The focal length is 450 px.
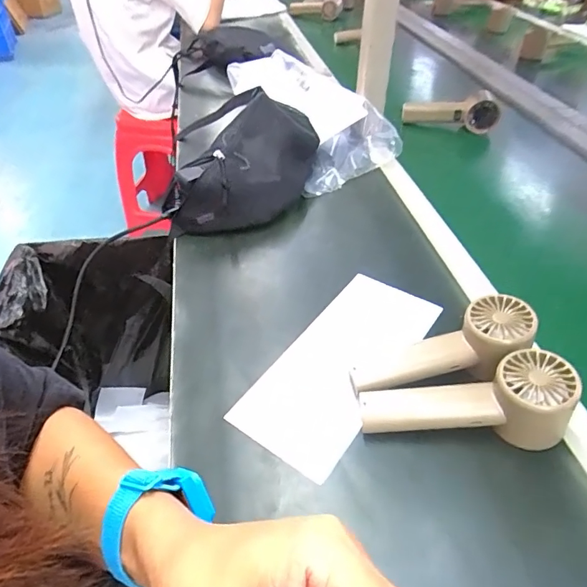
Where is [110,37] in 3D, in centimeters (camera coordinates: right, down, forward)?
(-51.9, -72.6, 127.7)

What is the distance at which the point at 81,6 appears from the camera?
1290mm

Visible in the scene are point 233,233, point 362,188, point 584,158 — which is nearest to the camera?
point 233,233

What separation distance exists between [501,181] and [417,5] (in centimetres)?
115.9

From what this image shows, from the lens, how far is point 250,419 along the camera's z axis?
407mm

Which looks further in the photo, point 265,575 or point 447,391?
point 447,391

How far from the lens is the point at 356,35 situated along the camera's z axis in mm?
1161

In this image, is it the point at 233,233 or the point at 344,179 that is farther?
the point at 344,179

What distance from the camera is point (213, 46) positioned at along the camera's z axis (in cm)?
107.5

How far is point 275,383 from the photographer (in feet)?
1.395

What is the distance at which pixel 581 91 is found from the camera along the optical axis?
120.9 cm

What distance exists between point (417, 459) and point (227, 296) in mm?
264

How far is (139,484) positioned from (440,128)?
774 millimetres

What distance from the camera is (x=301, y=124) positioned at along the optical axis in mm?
679

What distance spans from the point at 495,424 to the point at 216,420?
226mm

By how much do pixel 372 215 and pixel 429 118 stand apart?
1.040 feet

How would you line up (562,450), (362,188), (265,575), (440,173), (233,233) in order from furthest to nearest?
(440,173), (362,188), (233,233), (562,450), (265,575)

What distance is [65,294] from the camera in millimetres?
796

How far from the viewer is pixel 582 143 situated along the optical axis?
75.3 cm

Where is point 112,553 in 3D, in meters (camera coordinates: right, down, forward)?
(-0.090, 0.129, 0.224)

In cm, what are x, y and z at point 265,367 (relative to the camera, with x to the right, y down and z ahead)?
(-2.7, 7.0, 42.5)

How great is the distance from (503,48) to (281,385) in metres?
1.390

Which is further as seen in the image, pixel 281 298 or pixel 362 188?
pixel 362 188
